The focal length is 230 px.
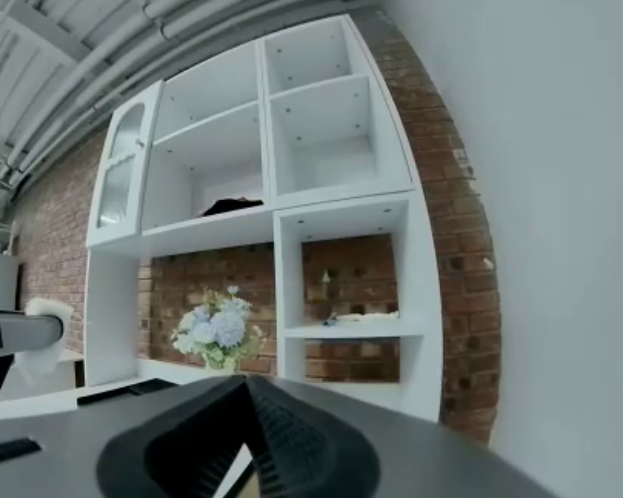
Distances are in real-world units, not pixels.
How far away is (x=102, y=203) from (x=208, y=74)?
2.003ft

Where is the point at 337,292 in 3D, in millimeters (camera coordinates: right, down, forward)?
(80, 130, 706)

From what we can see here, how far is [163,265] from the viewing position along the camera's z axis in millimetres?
843

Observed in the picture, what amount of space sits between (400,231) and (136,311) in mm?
957

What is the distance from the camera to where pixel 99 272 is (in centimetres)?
58.8

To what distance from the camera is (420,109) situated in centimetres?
80.0

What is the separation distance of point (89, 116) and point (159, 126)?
1.521 m

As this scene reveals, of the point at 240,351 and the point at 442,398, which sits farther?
the point at 442,398

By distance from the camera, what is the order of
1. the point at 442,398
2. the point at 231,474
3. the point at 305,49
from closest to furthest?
1. the point at 231,474
2. the point at 442,398
3. the point at 305,49

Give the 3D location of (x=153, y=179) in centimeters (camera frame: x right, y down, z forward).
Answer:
(-47.8, -23.0, 59.6)

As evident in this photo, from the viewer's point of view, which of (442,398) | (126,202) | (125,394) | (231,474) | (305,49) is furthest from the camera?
(305,49)

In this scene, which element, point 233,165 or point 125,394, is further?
point 233,165

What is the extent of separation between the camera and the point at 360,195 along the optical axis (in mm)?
453

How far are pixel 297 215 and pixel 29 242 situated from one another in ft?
9.033

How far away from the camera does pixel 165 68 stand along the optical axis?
1.111 metres

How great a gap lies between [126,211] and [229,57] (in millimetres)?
630

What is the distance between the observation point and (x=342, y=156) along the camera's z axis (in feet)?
2.408

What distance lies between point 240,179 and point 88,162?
57.79 inches

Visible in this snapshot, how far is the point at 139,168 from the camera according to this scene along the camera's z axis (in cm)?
56.3

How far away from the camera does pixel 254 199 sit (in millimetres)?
759

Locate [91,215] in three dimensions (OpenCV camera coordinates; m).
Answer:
(-0.752, -0.132, 0.575)

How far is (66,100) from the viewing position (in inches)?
41.47

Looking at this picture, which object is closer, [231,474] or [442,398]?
[231,474]
